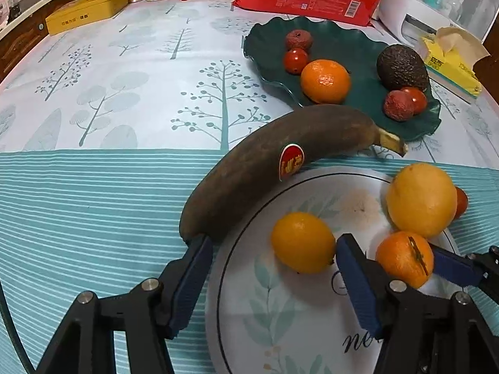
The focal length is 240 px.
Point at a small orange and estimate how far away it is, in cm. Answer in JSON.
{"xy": [303, 242], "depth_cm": 11.5}
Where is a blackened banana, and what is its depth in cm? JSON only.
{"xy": [273, 163], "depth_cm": 12.9}
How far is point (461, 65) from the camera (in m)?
0.288
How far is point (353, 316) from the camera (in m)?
0.120
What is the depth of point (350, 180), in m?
0.174
